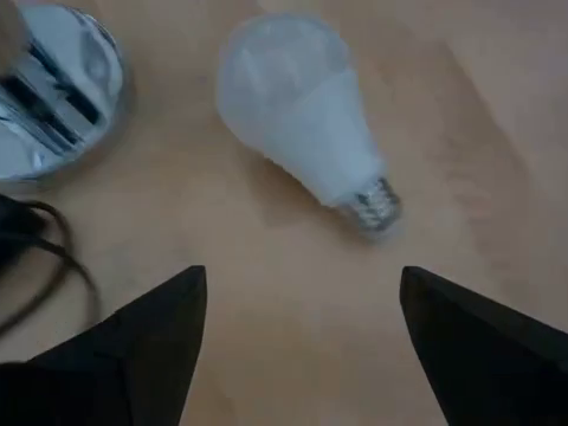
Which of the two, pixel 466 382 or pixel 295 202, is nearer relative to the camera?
pixel 466 382

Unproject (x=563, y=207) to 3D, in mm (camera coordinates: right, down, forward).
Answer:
(129, -2, 181)

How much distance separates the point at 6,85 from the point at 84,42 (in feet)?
0.156

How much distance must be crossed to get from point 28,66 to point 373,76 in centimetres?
16.0

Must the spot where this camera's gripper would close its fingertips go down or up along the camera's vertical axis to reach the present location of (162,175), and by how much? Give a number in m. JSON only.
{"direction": "up", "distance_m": 0.038}

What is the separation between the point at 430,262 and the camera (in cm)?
17.2

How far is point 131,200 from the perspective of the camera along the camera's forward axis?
0.583ft

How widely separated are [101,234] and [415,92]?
16.9 centimetres

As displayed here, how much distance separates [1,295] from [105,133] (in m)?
0.086

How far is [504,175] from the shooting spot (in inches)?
7.29

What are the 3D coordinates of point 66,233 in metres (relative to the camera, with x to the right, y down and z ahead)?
(-0.100, 0.010, 0.171)

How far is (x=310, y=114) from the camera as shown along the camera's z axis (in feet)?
0.487

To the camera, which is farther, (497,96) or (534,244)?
(497,96)

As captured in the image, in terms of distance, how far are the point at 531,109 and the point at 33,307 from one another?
25.4 centimetres

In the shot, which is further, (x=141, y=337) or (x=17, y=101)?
(x=17, y=101)

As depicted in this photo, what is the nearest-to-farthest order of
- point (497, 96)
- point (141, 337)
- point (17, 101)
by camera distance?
point (141, 337)
point (17, 101)
point (497, 96)

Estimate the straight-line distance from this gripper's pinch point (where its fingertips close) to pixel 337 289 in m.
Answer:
0.062

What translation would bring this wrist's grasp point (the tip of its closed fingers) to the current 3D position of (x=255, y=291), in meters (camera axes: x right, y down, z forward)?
(-0.018, 0.014, 0.057)

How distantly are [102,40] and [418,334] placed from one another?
0.189 meters

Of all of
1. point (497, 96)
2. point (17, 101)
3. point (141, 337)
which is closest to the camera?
point (141, 337)

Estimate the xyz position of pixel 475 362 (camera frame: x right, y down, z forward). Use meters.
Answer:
(0.037, 0.029, 0.075)

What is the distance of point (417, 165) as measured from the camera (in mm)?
186

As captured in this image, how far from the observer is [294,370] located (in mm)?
157

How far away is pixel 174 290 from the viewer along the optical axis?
3.40 inches

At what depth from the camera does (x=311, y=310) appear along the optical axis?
0.165 m

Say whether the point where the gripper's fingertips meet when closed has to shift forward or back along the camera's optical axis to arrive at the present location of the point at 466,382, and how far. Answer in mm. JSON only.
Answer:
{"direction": "back", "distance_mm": 32}

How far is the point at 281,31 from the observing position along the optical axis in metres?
0.156
